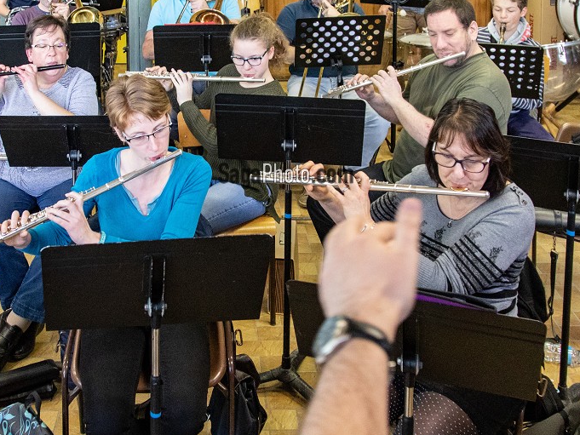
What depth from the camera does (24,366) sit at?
391 cm

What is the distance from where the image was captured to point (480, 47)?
4567mm

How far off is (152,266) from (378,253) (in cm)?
177

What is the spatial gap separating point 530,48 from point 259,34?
121cm

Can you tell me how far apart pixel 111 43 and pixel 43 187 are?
3503 mm

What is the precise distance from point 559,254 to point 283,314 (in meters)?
1.67

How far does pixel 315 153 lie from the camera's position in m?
3.80

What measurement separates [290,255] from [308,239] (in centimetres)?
151

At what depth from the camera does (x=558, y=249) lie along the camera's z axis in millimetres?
5220

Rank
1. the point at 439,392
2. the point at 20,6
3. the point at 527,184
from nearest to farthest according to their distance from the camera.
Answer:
the point at 439,392, the point at 527,184, the point at 20,6

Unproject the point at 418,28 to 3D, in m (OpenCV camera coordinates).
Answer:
(0.95, -1.40, 7.65)

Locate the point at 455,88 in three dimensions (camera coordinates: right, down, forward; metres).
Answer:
(0.68, -0.53, 4.27)

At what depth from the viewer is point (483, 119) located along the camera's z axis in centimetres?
314

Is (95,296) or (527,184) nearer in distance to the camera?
(95,296)

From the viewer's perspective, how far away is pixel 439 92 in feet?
14.4

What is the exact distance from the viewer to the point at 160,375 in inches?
117

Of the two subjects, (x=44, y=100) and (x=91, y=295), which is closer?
(x=91, y=295)

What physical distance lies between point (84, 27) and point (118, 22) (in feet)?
5.32

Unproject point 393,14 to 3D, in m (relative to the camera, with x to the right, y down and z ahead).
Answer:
(0.70, -1.38, 6.98)

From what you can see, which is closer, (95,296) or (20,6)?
(95,296)

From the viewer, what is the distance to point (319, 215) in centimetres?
435

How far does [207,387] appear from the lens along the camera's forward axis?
310cm

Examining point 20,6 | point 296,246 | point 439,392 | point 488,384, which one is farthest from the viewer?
point 20,6
